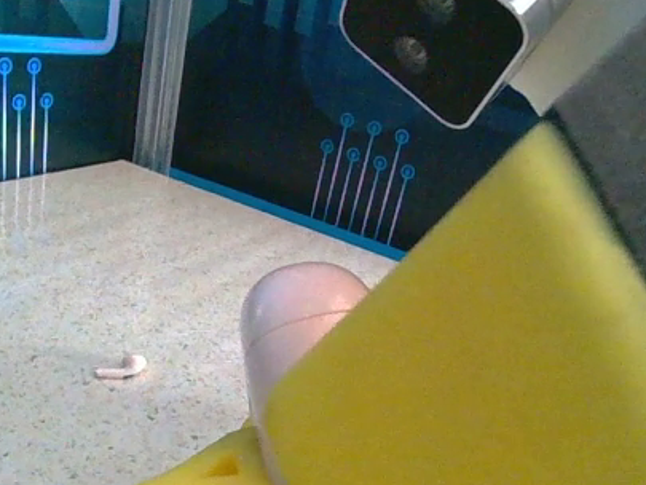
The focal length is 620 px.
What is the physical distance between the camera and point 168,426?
381mm

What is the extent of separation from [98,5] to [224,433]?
568 millimetres

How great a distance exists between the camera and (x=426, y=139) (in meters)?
0.731

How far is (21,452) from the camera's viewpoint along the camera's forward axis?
1.114 feet

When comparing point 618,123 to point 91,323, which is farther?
point 91,323

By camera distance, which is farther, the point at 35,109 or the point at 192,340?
the point at 35,109

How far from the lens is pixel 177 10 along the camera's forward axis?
811 mm

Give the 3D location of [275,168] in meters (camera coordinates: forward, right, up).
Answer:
(0.828, -0.063, 0.098)

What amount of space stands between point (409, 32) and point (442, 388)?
4.24 inches

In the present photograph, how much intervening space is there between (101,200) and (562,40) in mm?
640

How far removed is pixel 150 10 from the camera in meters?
0.810

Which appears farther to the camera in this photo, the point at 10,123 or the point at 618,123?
the point at 10,123

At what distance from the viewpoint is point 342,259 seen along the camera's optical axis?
2.254 ft

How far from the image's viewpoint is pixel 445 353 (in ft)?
0.168

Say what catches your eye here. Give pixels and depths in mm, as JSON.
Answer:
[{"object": "earbud", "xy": [126, 369], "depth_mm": 416}, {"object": "pale charging case", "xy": [300, 323], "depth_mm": 79}]

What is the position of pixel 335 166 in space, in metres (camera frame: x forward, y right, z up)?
(0.789, 0.017, 0.096)

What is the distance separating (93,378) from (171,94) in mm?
531

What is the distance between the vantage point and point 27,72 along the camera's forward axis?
68.3 centimetres
